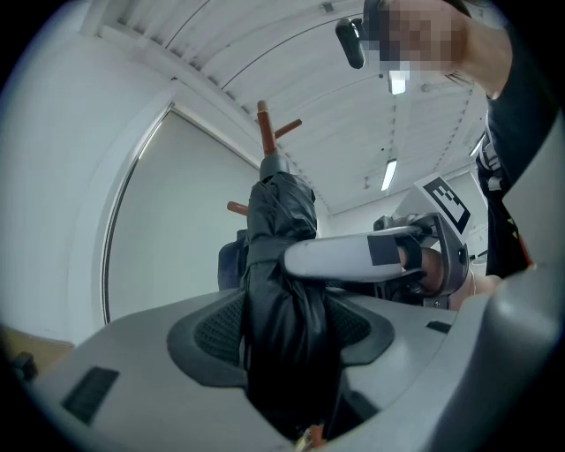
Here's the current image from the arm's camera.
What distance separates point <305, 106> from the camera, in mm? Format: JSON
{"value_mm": 1267}
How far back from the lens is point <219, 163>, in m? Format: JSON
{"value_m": 1.192}
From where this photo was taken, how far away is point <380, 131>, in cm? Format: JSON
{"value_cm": 160.7}
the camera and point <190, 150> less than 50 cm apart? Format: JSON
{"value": false}
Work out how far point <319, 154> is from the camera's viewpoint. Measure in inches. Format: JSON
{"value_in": 80.2}
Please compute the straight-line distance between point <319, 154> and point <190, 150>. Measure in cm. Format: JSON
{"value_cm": 188.2}
